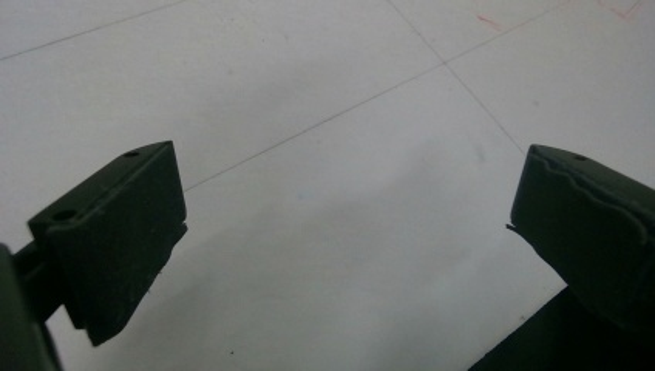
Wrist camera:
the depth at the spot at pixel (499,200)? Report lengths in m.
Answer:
It's 0.141 m away.
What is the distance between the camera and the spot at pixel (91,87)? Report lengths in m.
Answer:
About 0.142 m.
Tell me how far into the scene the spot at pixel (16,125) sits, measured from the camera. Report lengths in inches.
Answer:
Looks like 5.2 in.
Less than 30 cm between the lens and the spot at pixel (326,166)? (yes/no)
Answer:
Yes
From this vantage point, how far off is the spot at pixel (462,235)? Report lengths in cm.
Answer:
13.3 cm.
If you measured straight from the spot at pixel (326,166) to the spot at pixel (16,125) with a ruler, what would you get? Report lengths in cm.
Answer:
About 12.3 cm apart.
